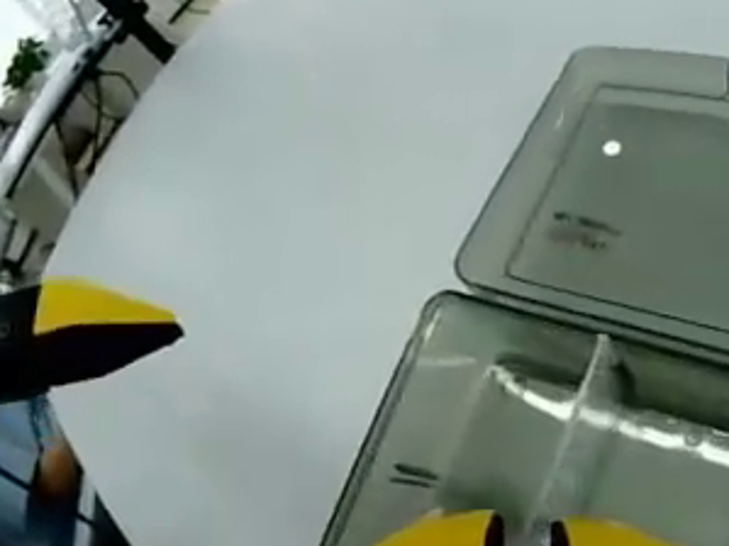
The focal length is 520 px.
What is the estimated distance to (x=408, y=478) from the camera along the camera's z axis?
0.154 metres

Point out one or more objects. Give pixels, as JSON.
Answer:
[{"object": "thin clear plastic divider", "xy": [579, 398]}]

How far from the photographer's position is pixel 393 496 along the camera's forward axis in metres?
0.150

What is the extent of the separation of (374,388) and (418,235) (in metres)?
0.071

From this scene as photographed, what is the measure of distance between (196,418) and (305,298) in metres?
0.095

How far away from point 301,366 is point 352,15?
0.290m

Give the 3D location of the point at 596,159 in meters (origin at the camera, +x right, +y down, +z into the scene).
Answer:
(0.078, -0.040, 0.162)

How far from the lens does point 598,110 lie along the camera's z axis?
17.2 centimetres

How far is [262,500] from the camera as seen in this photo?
0.715 ft

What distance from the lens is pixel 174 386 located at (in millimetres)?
295

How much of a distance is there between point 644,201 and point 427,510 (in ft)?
0.419

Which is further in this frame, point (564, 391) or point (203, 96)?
point (203, 96)

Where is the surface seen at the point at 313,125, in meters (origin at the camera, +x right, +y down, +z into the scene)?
(-0.037, -0.095, 0.329)

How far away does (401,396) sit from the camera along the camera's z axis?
146 mm

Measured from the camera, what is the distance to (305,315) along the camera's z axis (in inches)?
9.84

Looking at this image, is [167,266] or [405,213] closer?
[405,213]

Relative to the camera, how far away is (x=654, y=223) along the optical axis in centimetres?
13.9
